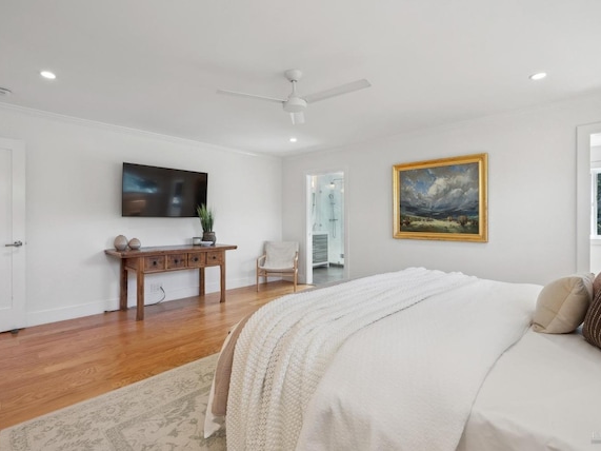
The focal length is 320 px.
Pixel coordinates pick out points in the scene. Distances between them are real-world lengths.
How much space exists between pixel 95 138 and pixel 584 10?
15.4 feet

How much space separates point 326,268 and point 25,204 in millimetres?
5921

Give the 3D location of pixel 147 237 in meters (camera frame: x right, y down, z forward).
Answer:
(-2.16, 0.17, 4.40)

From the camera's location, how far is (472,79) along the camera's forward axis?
2.79 m

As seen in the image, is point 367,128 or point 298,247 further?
point 298,247

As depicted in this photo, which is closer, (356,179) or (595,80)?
(595,80)

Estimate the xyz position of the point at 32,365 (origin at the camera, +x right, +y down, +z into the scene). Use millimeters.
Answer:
(-2198, 1141, 2518)

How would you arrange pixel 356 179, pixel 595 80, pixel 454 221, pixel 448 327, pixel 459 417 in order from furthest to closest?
pixel 356 179 → pixel 454 221 → pixel 595 80 → pixel 448 327 → pixel 459 417

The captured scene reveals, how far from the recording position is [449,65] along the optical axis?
8.34ft

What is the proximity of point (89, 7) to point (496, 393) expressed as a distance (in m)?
2.69

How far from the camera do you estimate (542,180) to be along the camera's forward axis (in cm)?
347

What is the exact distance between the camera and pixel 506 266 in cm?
371

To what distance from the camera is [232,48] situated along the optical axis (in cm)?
225

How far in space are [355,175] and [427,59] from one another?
262cm

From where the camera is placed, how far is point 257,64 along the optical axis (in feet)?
8.07

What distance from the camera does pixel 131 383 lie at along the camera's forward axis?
225cm

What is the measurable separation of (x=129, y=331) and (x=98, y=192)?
6.07 ft

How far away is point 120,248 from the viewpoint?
394cm

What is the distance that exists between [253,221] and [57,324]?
3136mm

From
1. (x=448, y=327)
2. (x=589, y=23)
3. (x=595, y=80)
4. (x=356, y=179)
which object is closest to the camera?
(x=448, y=327)

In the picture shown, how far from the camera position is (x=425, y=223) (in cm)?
431

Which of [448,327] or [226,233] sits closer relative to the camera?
[448,327]

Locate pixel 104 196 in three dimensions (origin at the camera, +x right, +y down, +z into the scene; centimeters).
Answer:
(-254, -37, 401)
